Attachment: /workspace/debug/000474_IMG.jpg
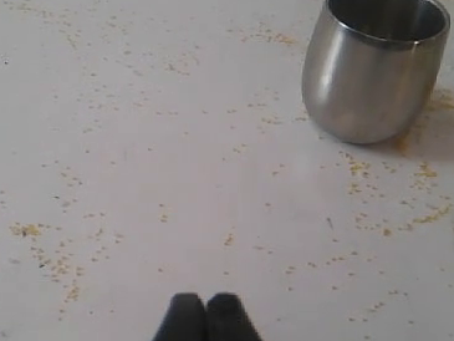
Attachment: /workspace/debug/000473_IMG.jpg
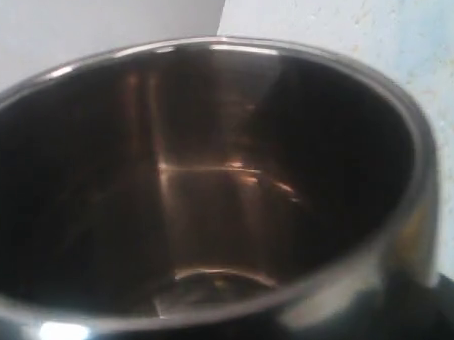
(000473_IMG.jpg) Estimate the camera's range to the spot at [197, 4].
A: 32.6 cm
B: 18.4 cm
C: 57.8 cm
C
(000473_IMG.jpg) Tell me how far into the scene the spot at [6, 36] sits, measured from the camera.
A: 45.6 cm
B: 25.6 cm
A
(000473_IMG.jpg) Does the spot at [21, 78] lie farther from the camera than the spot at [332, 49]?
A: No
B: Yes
B
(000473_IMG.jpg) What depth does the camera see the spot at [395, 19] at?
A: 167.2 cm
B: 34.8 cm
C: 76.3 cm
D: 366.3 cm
B
